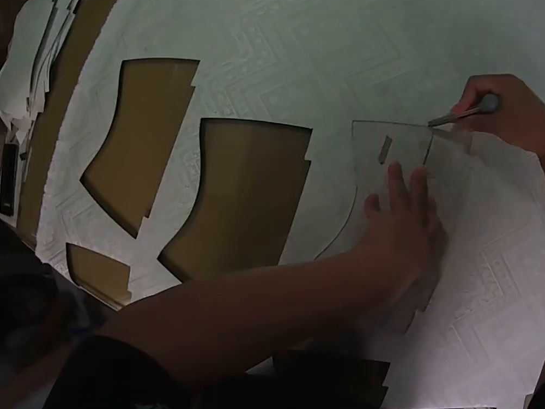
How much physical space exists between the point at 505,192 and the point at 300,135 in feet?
0.939

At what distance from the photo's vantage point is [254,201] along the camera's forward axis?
1.456 feet

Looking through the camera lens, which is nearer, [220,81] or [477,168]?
[477,168]

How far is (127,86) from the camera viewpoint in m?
0.502

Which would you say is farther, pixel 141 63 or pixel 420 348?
pixel 141 63

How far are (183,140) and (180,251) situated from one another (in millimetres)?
158

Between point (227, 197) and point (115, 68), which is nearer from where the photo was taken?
point (227, 197)

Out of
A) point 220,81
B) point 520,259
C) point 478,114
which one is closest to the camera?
point 478,114

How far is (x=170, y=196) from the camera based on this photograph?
0.474 m

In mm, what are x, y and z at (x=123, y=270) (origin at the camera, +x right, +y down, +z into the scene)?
(-245, 109, 498)

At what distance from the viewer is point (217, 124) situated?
1.507ft

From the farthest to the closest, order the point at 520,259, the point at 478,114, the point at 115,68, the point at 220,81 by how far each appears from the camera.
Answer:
the point at 115,68, the point at 220,81, the point at 520,259, the point at 478,114

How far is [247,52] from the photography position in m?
0.449

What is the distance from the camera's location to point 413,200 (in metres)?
0.369

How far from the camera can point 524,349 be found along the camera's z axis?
354mm

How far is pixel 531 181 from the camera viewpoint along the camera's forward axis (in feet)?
1.153

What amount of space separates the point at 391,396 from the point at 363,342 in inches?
4.18

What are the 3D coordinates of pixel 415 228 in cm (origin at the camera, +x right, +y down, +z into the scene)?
(15.3, 2.8, 33.8)

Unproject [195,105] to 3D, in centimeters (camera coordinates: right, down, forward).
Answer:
(-11.6, -13.9, 46.4)

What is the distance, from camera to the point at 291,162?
1.415 feet

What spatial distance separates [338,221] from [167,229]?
247 millimetres

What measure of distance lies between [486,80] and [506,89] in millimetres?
25

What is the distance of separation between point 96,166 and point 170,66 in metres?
0.209
